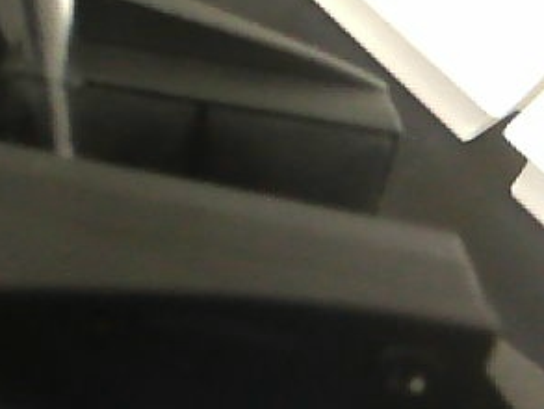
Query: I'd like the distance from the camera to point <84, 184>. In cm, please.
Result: That's 7.4 centimeters.
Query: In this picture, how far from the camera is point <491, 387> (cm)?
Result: 8.7 centimeters or so.
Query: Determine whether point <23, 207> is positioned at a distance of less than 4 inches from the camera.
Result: Yes.
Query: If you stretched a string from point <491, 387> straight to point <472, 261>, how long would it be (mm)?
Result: roughly 372 millimeters
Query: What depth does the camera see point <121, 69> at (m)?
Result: That's 0.111 meters.
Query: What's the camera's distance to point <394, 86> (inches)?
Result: It's roughly 19.4 inches from the lens.
